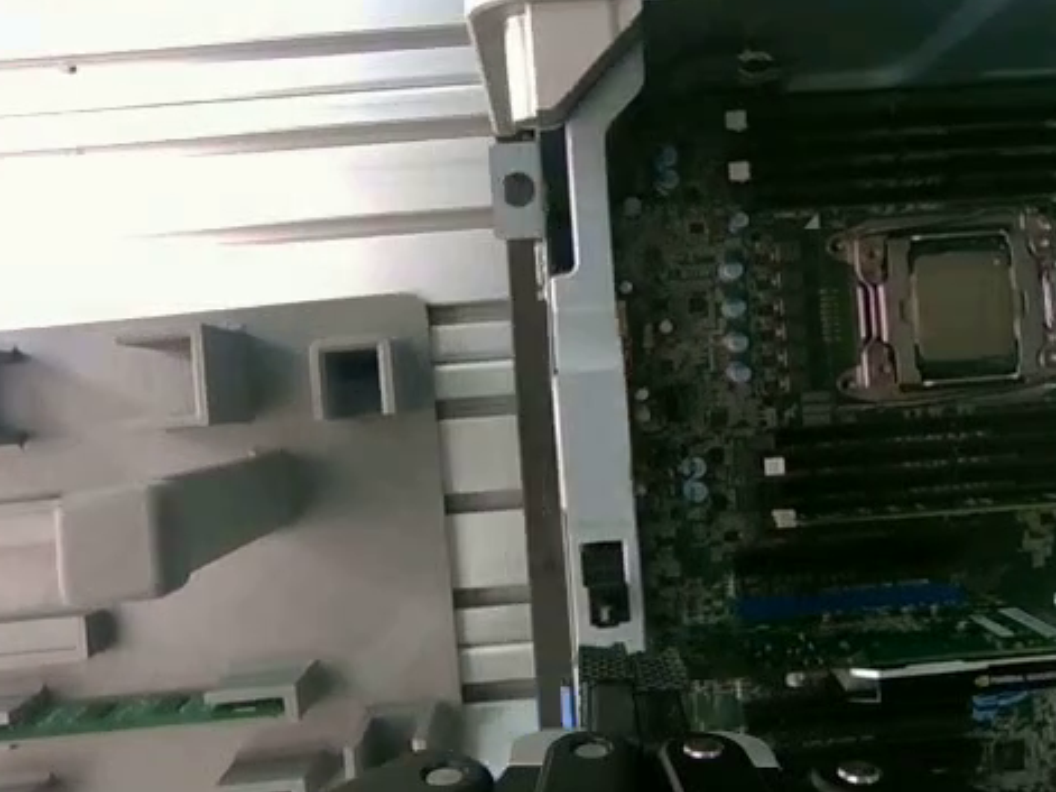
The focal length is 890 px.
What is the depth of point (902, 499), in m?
0.356
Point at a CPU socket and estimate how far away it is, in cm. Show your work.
Position in the image: (960, 292)
Endpoints: (951, 215), (963, 397)
Apparent size = √((963 - 951)² + (397 - 215)²) = 182 px
Real size ≈ 7.4 cm
Distance = focal length × real size / apparent size = 890 × 7.4 / 182 = 36.2 cm
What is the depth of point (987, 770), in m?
0.355
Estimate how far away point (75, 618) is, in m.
0.350
